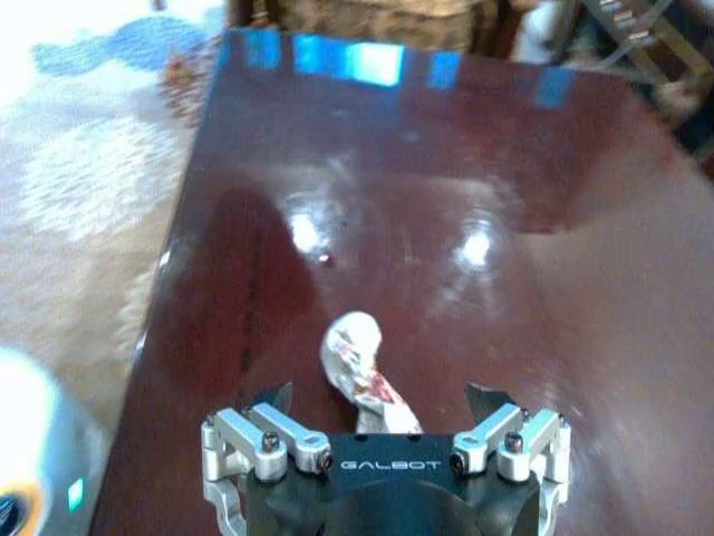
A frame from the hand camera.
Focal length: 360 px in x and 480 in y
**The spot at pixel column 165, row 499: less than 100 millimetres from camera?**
No.

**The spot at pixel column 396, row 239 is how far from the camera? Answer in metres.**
0.407 metres.

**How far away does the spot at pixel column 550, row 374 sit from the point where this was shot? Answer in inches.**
13.6 inches.

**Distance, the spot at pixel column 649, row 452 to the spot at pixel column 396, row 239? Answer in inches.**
10.9 inches.

